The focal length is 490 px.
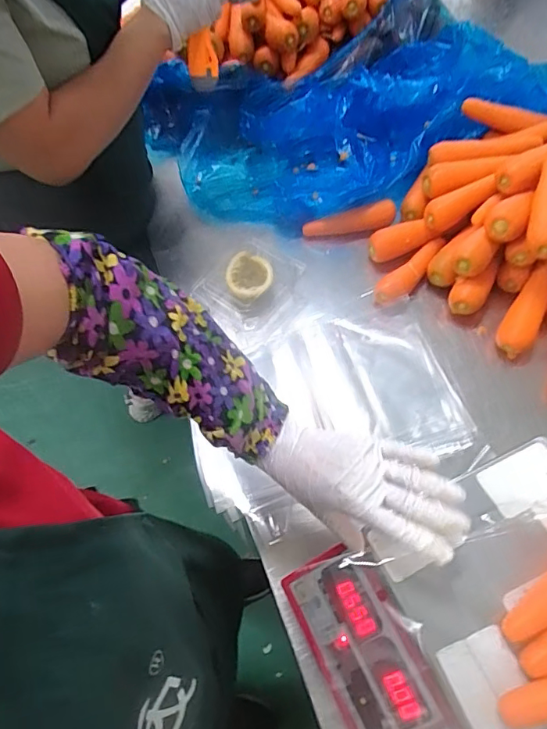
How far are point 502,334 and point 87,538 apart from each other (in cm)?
59.9

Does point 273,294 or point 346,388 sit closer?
point 346,388

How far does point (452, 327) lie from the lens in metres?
0.710

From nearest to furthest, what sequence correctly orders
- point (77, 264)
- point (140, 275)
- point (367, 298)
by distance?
1. point (77, 264)
2. point (140, 275)
3. point (367, 298)

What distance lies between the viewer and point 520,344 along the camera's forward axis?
66.5 centimetres

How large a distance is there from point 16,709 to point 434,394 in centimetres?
57.3

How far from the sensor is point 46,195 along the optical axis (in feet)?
2.492

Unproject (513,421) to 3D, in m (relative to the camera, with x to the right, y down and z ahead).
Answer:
(0.308, 0.074, 0.626)

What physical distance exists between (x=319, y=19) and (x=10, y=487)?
1.156 metres

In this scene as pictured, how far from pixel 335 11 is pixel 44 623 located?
4.051 ft

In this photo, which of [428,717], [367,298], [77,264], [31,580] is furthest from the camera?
[367,298]

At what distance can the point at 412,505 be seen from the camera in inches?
15.98

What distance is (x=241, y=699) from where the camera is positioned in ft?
3.695

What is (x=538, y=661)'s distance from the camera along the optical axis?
0.388m

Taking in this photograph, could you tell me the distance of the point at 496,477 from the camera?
18.76 inches

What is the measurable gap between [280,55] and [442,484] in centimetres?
98.2

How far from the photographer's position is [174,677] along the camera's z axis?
0.279 m

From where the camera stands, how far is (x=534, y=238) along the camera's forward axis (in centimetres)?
62.0

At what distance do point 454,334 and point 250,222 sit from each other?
396 millimetres

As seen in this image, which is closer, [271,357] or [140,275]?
[140,275]

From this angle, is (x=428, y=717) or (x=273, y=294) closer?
(x=428, y=717)

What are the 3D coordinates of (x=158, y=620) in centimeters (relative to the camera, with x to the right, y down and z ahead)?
(-6.7, 15.0, 28.0)

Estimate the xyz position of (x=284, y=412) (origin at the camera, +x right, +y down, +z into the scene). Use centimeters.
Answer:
(1.0, 4.5, 45.4)
